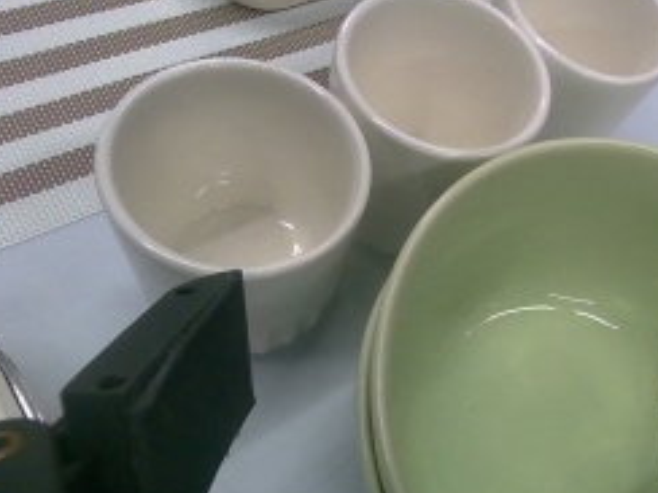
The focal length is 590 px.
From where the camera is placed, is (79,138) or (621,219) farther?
(79,138)

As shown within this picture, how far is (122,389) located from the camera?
0.07m

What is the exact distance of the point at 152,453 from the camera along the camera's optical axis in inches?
2.69

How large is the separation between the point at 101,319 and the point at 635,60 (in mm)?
201

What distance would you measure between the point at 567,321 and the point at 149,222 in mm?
123

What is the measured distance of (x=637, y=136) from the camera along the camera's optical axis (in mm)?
255

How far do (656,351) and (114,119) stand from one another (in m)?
0.16

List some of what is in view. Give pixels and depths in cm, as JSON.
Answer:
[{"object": "bowl", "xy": [589, 359], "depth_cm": 16.5}]

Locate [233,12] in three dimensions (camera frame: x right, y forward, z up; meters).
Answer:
(-0.039, 0.254, 0.098)

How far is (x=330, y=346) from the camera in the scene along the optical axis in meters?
0.19

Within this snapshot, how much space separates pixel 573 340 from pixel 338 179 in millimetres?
84

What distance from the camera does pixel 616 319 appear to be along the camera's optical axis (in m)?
0.17

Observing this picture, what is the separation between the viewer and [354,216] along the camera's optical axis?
0.14 m

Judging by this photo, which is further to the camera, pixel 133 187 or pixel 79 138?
pixel 79 138

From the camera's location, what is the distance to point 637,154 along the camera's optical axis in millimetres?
136

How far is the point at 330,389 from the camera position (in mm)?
188

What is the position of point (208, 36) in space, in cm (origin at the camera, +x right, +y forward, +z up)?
(-4.7, 24.6, 8.4)

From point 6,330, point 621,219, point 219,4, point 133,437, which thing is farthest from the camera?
point 219,4
